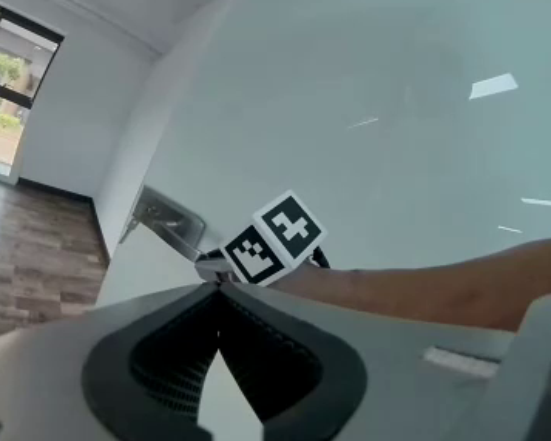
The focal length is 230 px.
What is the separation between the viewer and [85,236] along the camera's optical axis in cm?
166.6

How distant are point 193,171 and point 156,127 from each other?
4.904ft

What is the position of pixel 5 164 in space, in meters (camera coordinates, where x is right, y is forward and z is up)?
(-2.747, 1.360, 0.428)

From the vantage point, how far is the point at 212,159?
0.414 m

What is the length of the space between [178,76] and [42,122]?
5.024ft

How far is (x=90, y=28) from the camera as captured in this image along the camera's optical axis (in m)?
1.337

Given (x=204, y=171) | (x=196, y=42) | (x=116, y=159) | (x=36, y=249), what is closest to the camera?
(x=204, y=171)

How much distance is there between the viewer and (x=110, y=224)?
1.660m

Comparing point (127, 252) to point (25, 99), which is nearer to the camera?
point (127, 252)

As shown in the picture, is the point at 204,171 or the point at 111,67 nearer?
the point at 204,171

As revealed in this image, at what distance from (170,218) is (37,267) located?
5.034 ft

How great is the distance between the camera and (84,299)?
117.5 centimetres

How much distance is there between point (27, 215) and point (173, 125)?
2.081 metres

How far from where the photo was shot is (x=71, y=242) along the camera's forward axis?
4.872ft

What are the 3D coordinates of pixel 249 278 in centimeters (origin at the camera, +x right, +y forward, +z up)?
(-2.7, 25.5, -6.3)

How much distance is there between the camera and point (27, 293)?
0.883m

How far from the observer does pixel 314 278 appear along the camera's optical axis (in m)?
0.259

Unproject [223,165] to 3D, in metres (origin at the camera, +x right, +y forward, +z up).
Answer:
(-0.094, 0.411, 0.100)

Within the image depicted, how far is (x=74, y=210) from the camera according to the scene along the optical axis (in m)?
1.850

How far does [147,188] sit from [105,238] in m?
1.705

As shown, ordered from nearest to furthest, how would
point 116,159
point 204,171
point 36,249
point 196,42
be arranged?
point 204,171, point 36,249, point 196,42, point 116,159

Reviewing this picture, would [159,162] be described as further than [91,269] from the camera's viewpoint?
No

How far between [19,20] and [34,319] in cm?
276.1
